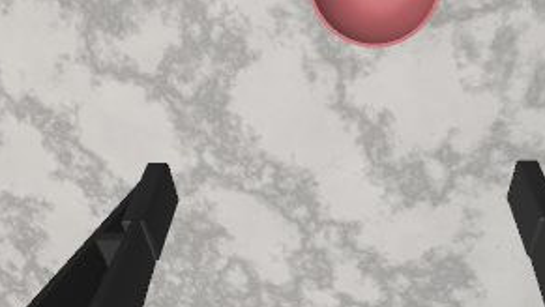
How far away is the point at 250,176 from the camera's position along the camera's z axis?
49.3 cm

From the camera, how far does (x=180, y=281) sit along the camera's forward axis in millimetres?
576

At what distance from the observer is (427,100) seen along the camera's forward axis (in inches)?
16.00

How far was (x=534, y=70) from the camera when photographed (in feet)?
1.210

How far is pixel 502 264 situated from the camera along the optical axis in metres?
0.445

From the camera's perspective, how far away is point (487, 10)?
363 mm
